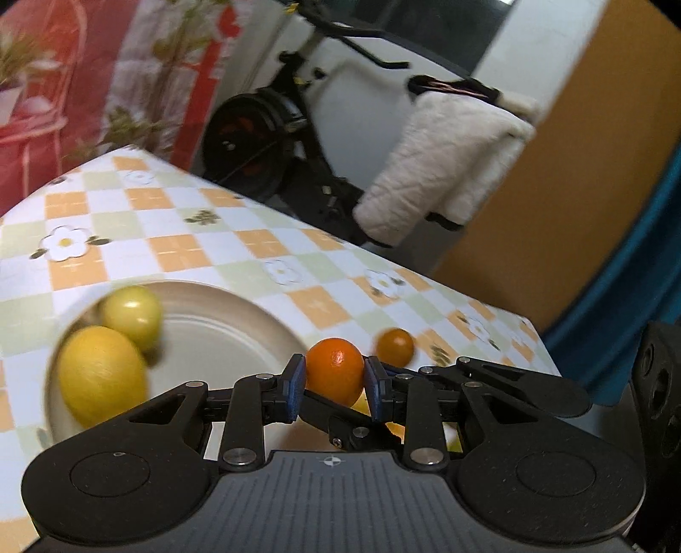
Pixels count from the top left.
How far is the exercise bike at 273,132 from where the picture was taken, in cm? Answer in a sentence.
From where the picture was taken, the exercise bike at 273,132 is about 104.6 centimeters away.

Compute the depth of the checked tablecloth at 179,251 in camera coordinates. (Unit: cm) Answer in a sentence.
The distance between the lens and the checked tablecloth at 179,251 is 29.7 centimeters.

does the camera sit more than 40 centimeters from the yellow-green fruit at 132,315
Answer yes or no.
no

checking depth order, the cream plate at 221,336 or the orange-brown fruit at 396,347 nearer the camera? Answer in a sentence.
Of the cream plate at 221,336 and the orange-brown fruit at 396,347, the lower depth value goes to the cream plate.

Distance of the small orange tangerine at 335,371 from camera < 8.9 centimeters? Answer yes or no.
no

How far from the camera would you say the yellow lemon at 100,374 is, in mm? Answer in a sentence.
The yellow lemon at 100,374 has a depth from the camera of 124 millimeters.

